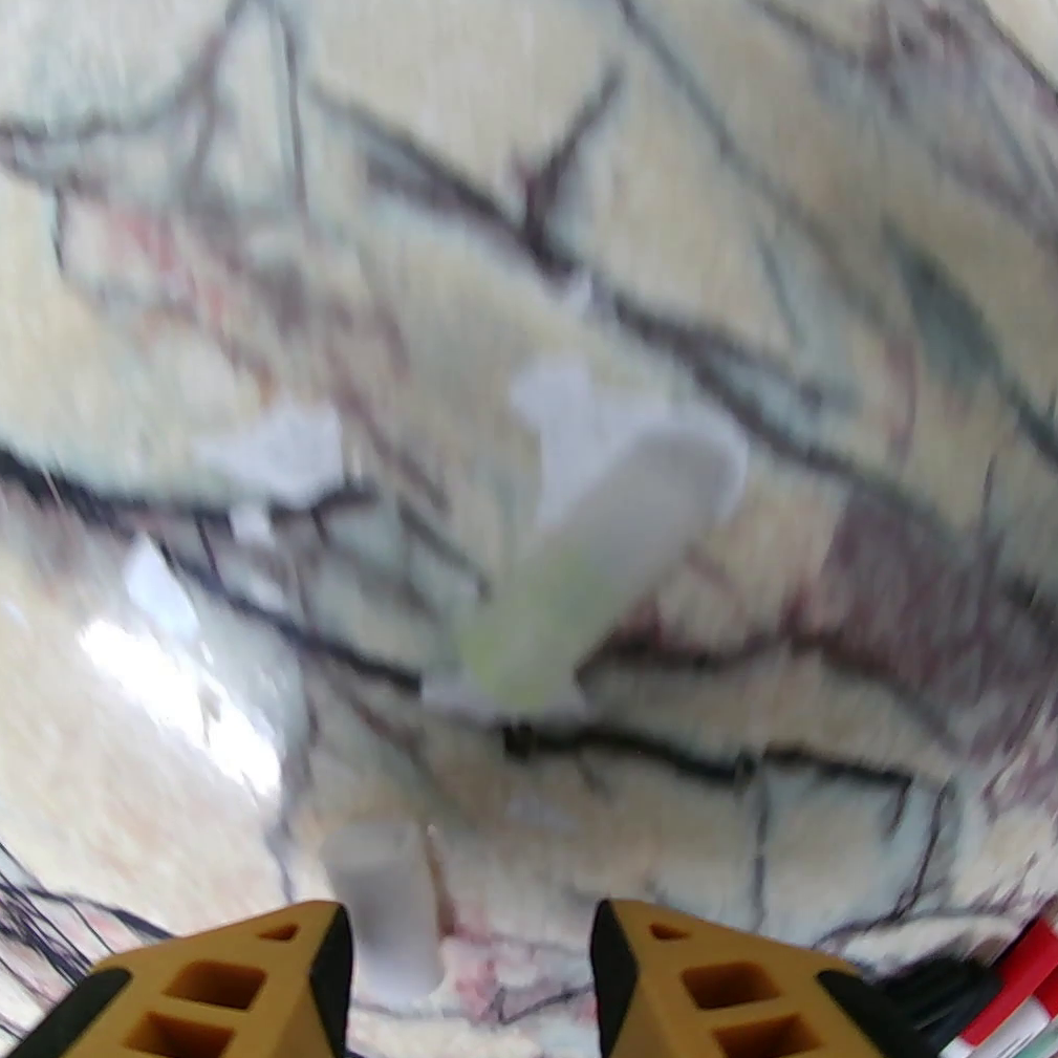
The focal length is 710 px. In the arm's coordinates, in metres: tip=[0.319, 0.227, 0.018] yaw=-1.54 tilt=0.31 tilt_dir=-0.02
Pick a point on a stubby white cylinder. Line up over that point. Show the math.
Stubby white cylinder: pixel (379, 868)
Going straight down, the gripper lands at: (490, 817)
Gap right in the image ≈ -0.018 m
Gap up in the image ≈ -0.007 m
Image right, in the arm's axes = (cos(yaw), sin(yaw)) = (cos(-1.54), sin(-1.54)) = (0.031, -1.000)
Image up, in the arm's axes = (-sin(yaw), cos(yaw)) = (1.000, 0.031)
Move = gap right × image right + gap up × image up = -0.018 × (0.031, -1.000) + (-0.007) × (1.000, 0.031) = (-0.008, 0.018) m
Goal = tip + move = (0.319, 0.227) + (-0.008, 0.018) = (0.311, 0.245) m
Distance to move = √((-0.008)² + 0.018²) = 0.01970 m
Already lined up (within 0.02 m)? 0.01970 < 0.02, so yes
